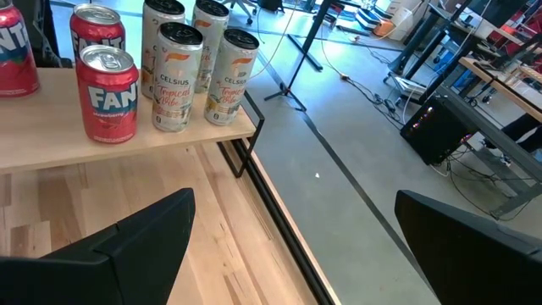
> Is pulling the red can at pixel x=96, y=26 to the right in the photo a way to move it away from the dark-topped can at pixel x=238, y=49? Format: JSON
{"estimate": "no"}
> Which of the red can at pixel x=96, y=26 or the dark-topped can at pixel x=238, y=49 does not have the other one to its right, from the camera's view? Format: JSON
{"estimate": "the dark-topped can"}
